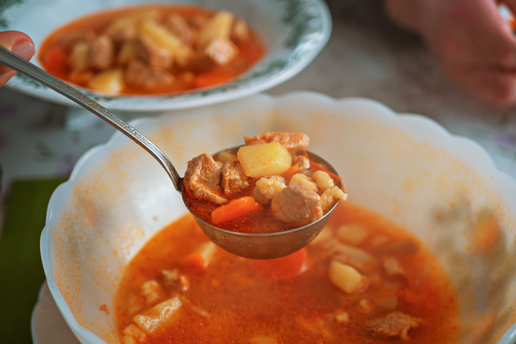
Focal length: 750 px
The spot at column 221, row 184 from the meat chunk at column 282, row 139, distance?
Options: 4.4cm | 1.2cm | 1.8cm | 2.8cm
4.4cm
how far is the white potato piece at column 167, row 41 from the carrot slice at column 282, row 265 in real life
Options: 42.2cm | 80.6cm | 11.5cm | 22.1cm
22.1cm
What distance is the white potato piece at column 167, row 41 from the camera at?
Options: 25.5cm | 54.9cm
54.9cm
